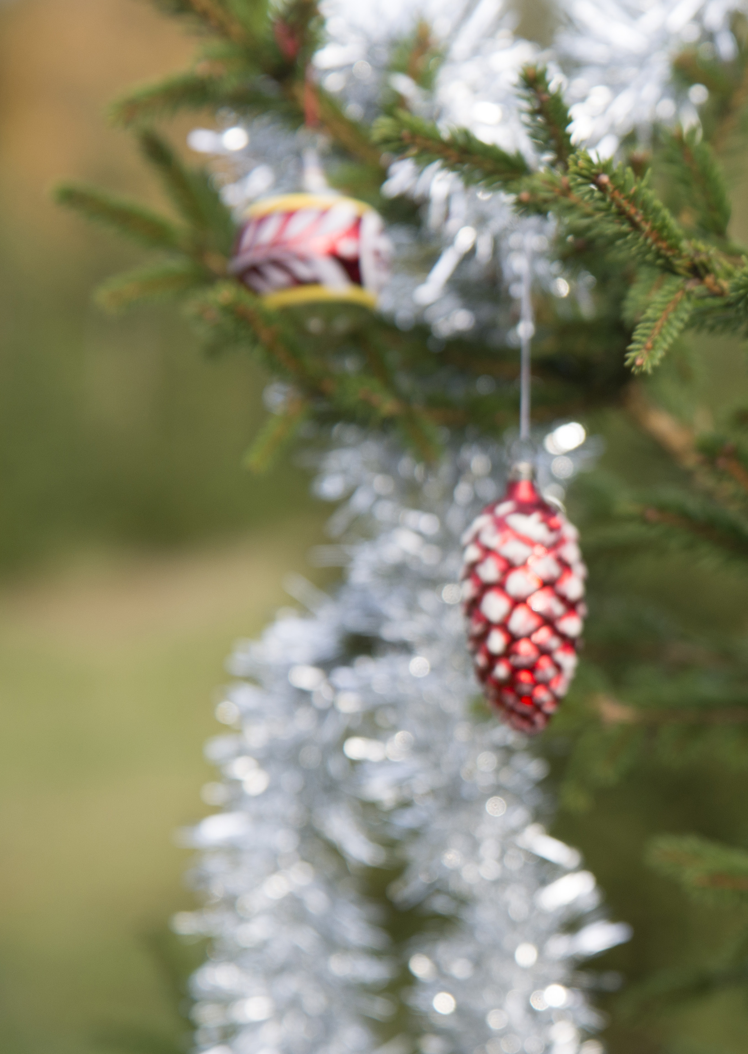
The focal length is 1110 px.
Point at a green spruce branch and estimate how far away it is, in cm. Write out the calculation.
Location: (448, 150)
Endpoints: (374, 125), (525, 175)
Apparent size = sqrt((525 - 374)**2 + (175 - 125)**2) = 159 px
True size ~ 4.6 cm
Depth = focal length * true size / apparent size = 1110 * 4.6 / 159 = 32.1 cm
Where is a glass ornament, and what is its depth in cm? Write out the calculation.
Location: (312, 250)
Endpoints: (236, 246), (390, 254)
Apparent size = sqrt((390 - 236)**2 + (254 - 246)**2) = 154 px
True size ~ 5.4 cm
Depth = focal length * true size / apparent size = 1110 * 5.4 / 154 = 38.9 cm
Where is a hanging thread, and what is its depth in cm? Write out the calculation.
Location: (525, 339)
Endpoints: (523, 438), (528, 234)
Apparent size = sqrt((528 - 523)**2 + (438 - 234)**2) = 204 px
True size ~ 6.9 cm
Depth = focal length * true size / apparent size = 1110 * 6.9 / 204 = 37.5 cm
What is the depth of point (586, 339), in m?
0.449
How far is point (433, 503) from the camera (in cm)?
52.4
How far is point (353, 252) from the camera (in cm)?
38.4
